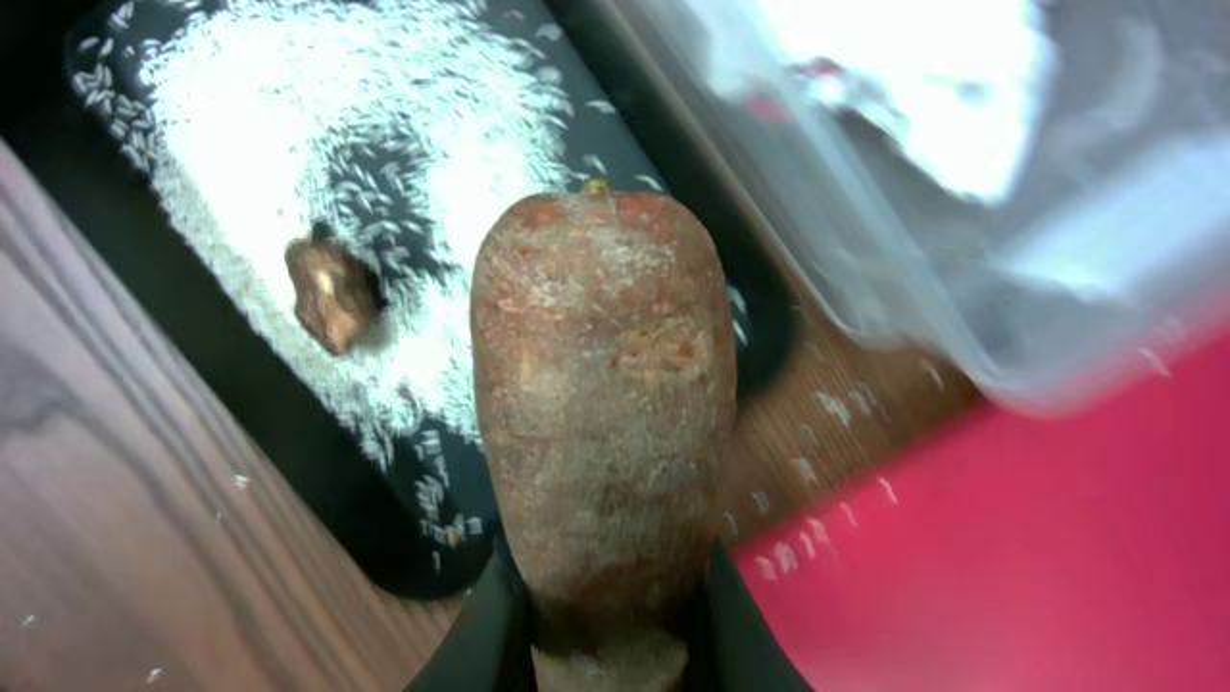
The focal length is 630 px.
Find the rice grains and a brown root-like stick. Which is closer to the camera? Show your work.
Rice grains: pixel (252, 116), depth ~ 23.8 cm
Brown root-like stick: pixel (600, 385), depth ~ 6.5 cm
Compare the depths: 6.5 < 23.8
Answer: brown root-like stick
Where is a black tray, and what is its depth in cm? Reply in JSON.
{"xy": [289, 462], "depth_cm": 23.1}
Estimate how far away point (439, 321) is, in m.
0.251
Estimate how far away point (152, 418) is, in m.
0.260
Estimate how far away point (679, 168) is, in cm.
24.5
